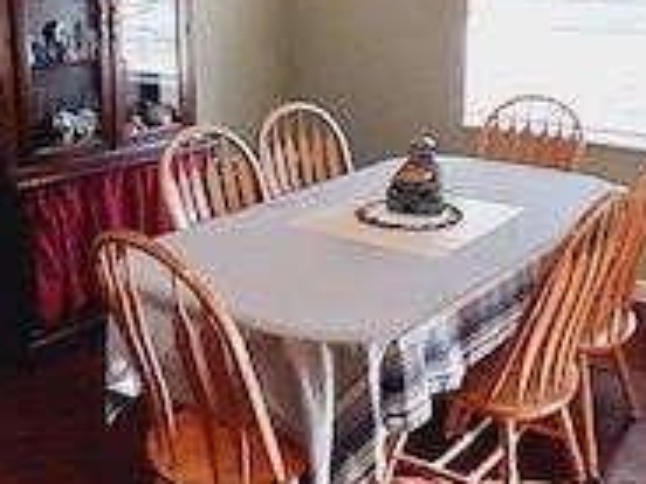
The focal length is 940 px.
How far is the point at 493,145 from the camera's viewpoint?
367cm

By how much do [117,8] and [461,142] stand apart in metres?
1.74

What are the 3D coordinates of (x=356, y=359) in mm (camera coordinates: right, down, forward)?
(69, 236, 1936)

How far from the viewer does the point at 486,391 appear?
2.38 meters

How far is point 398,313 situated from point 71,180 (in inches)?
74.5

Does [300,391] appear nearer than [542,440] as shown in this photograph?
Yes

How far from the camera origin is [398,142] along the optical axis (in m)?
4.63

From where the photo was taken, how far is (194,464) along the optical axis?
6.77 ft

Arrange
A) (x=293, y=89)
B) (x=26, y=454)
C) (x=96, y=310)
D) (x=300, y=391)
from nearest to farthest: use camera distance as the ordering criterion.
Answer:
1. (x=300, y=391)
2. (x=26, y=454)
3. (x=96, y=310)
4. (x=293, y=89)

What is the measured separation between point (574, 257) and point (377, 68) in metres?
2.66

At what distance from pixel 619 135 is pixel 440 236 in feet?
5.97

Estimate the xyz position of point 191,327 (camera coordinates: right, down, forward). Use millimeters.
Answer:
(-265, 170, 1919)

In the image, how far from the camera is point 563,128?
3.79 m

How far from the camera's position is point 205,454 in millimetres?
2094

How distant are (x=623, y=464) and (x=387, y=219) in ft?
3.37

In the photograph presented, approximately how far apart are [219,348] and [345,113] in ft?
9.95

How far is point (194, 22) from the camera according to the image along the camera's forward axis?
4.24m

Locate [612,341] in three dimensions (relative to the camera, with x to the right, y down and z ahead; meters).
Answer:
(0.83, 0.28, 2.70)

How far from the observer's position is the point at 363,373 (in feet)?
6.36

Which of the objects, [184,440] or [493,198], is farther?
[493,198]

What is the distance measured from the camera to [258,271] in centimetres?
226

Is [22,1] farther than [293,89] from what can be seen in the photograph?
No

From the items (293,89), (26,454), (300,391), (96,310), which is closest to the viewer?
(300,391)
